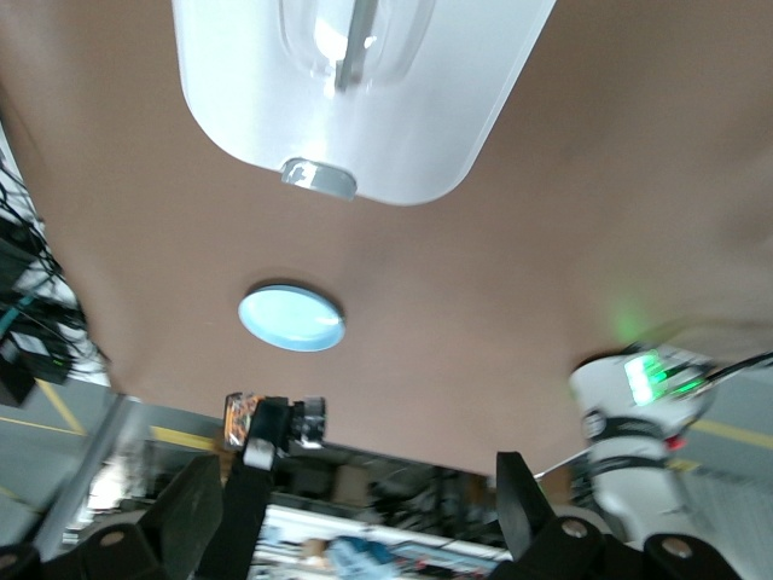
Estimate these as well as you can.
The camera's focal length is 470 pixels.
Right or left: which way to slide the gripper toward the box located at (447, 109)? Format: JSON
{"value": "right"}
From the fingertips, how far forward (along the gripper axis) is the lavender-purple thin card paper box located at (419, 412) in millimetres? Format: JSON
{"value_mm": null}
